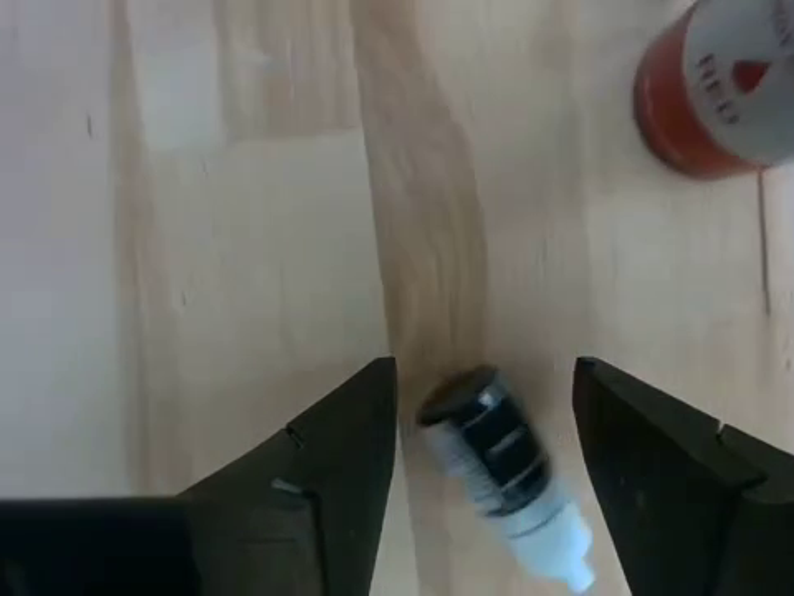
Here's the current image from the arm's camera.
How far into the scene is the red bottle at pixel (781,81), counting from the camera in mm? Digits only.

73

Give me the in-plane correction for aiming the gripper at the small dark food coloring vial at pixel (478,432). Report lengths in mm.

4 left, 5 down

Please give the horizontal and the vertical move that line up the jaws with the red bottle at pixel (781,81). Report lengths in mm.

35 right, 57 up

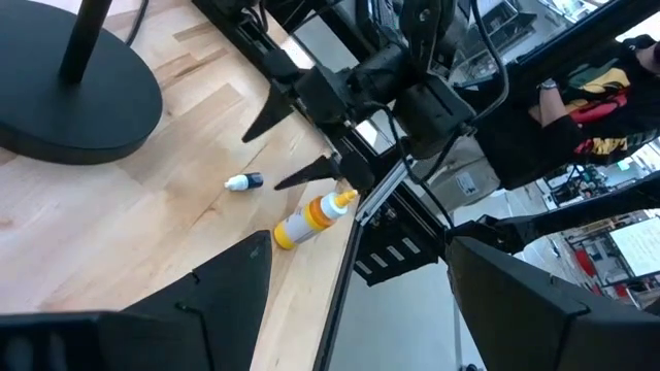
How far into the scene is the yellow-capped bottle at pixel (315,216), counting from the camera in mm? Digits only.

356

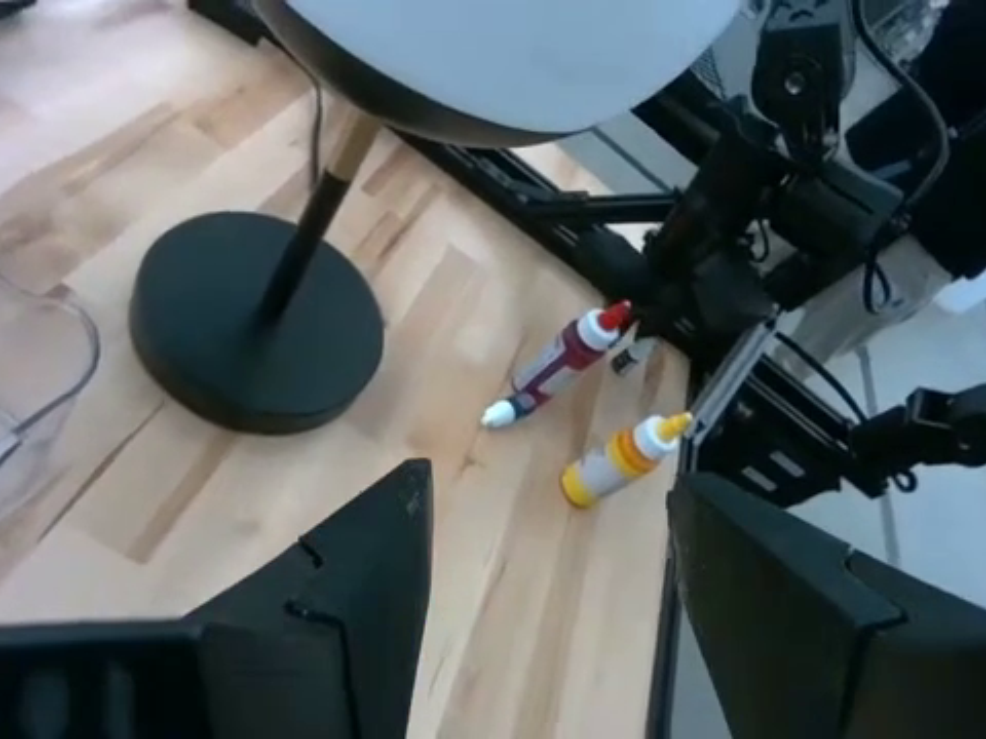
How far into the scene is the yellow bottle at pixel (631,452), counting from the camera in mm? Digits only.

454

